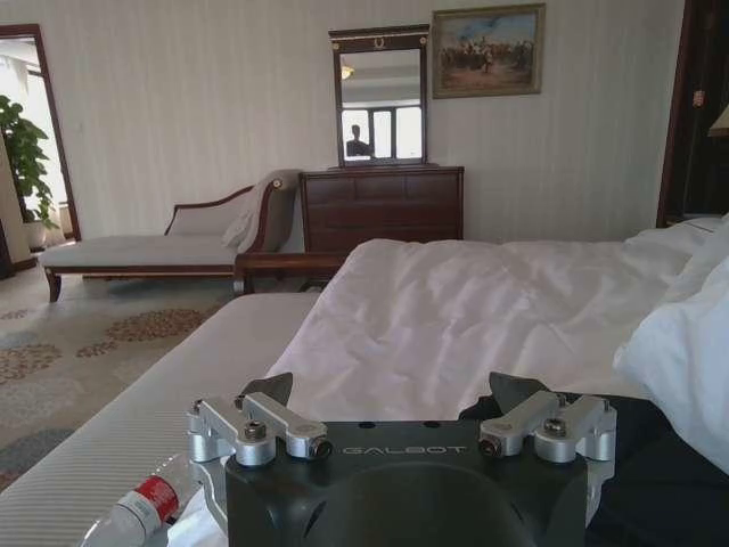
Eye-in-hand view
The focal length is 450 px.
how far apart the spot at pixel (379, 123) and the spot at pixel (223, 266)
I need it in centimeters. 160.9 cm.
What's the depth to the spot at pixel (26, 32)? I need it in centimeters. 356.2 cm.
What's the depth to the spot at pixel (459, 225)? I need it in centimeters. 319.3 cm.
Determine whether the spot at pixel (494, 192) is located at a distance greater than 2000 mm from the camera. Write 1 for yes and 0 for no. 1
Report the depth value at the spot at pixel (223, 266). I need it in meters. 3.107 m.
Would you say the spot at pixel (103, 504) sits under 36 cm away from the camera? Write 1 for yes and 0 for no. 0
